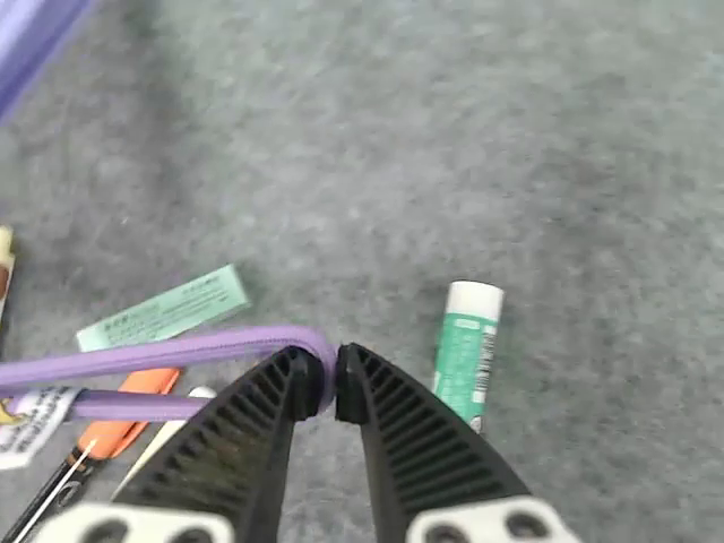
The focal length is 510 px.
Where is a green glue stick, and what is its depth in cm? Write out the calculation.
Position in the image: (466, 352)
Edge pixels: (435, 349), (492, 359)
Apparent size = sqrt((492 - 435)^2 + (359 - 349)^2) = 58 px
Real size: about 2.1 cm
Distance = focal length * real size / apparent size = 510 * 2.1 / 58 = 18.5 cm
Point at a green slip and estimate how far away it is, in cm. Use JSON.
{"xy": [163, 309], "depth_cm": 18.4}
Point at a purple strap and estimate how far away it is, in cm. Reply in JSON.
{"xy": [170, 347], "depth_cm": 13.0}
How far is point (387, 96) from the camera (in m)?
0.23
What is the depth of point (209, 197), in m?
0.21
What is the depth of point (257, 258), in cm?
20.6
